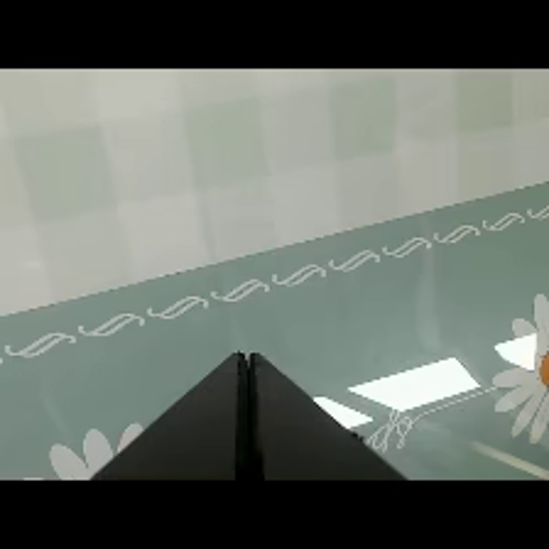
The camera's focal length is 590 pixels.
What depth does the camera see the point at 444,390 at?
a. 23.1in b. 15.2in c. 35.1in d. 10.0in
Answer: b
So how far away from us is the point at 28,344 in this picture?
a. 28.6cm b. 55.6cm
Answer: a
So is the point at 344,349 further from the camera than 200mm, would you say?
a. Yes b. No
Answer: a
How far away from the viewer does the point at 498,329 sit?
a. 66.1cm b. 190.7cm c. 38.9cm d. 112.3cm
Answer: c
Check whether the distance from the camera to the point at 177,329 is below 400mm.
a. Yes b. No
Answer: a
